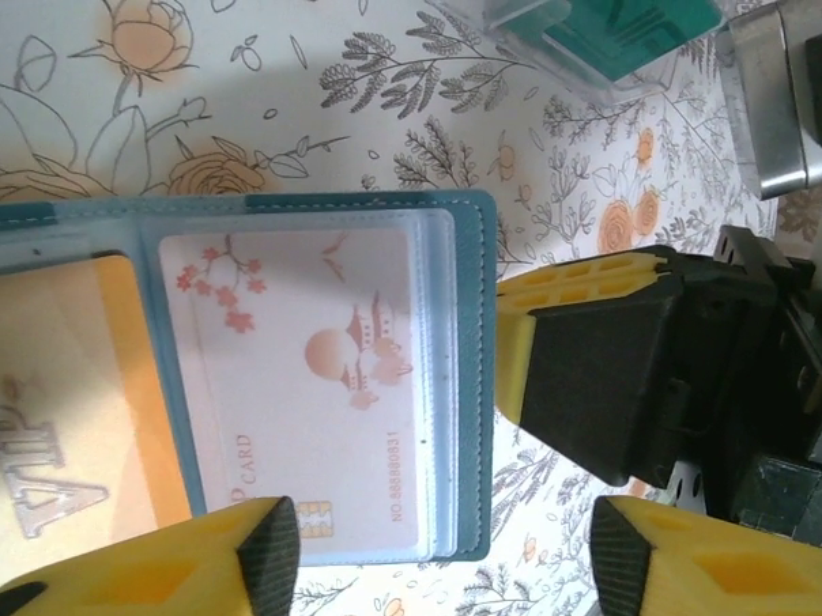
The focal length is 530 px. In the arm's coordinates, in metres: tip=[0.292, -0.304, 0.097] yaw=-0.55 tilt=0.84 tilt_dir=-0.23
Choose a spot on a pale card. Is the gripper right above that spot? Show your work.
Pale card: pixel (309, 395)
Going straight down, the gripper lands at: (294, 442)
Offset right in the image ~ 0.003 m
Offset up in the image ~ 0.012 m
Image right, in the arm's axes = (cos(yaw), sin(yaw)) = (cos(-0.55), sin(-0.55)) = (0.853, -0.523)
Image up, in the arm's axes = (-sin(yaw), cos(yaw)) = (0.523, 0.853)
Move = offset right * image right + offset up * image up = 0.003 * (0.853, -0.523) + 0.012 * (0.523, 0.853) = (0.009, 0.009) m
Target = tip + move = (0.292, -0.304) + (0.009, 0.009) = (0.301, -0.295) m
Distance to move = sqrt(0.009**2 + 0.009**2) = 0.013 m
Lined up (within 0.02 m)? 0.013 < 0.02, so yes
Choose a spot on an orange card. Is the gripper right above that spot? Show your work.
Orange card: pixel (76, 395)
Going straight down, the gripper lands at: (294, 442)
Offset right in the image ~ -0.038 m
Offset up in the image ~ 0.019 m
Image right, in the arm's axes = (cos(yaw), sin(yaw)) = (cos(-0.55), sin(-0.55)) = (0.853, -0.523)
Image up, in the arm's axes = (-sin(yaw), cos(yaw)) = (0.523, 0.853)
Move = offset right * image right + offset up * image up = -0.038 * (0.853, -0.523) + 0.019 * (0.523, 0.853) = (-0.022, 0.036) m
Target = tip + move = (0.292, -0.304) + (-0.022, 0.036) = (0.270, -0.268) m
Distance to move = sqrt((-0.022)**2 + 0.036**2) = 0.042 m
Lined up (within 0.02 m)? 0.042 >= 0.02, so no
